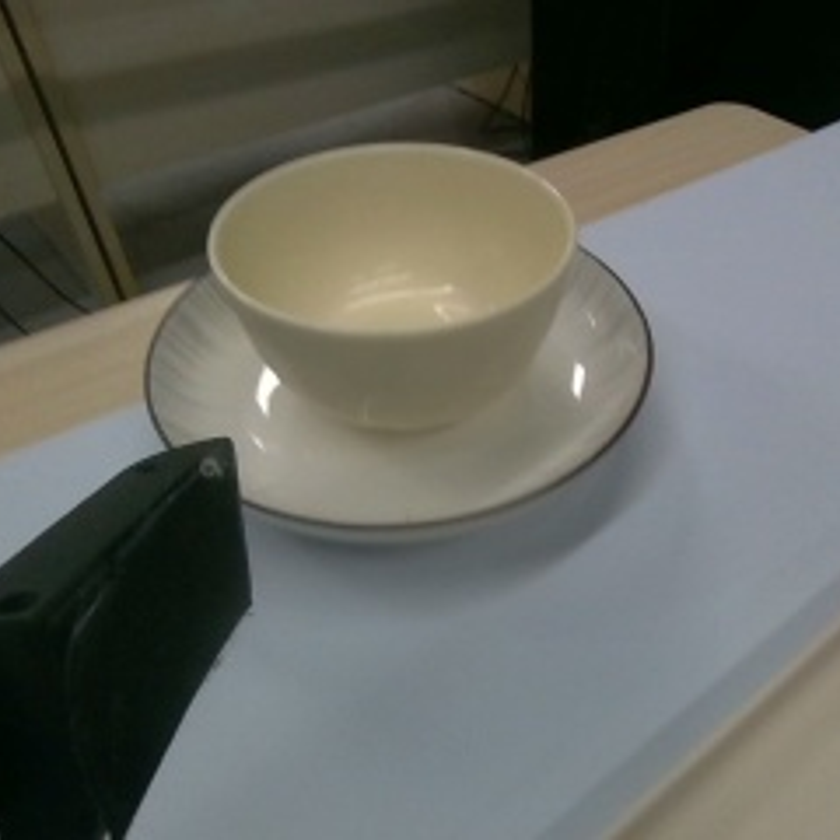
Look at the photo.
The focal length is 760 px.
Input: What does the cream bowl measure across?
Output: 10.0 cm.
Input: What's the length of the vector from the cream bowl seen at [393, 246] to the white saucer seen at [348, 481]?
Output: 10.4 cm.
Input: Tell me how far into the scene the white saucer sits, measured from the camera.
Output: 25.6 cm.
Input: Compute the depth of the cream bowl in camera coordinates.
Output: 30.7 cm.
